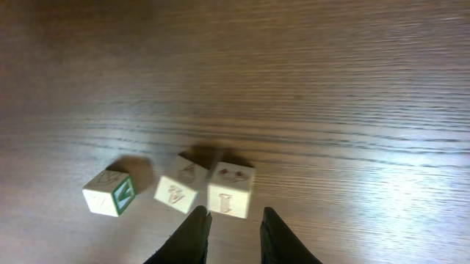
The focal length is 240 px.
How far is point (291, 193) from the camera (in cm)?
20.0
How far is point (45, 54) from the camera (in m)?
0.19
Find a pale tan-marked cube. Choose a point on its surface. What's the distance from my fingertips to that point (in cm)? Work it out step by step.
Where the fingertips would meet: pixel (232, 218), depth: about 9.5 cm
Pale tan-marked cube: pixel (181, 182), depth: about 18.3 cm
Ahead = object depth - fingertip depth = 18.3 - 9.5 = 8.8 cm
Right of the fingertips: about -3.9 cm
Down from the fingertips: about 0.4 cm
Straight-line distance = sqrt(ahead^2 + right^2 + down^2) = sqrt(8.8^2 + (-3.9)^2 + 0.4^2) = 9.6 cm
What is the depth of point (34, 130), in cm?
23.6
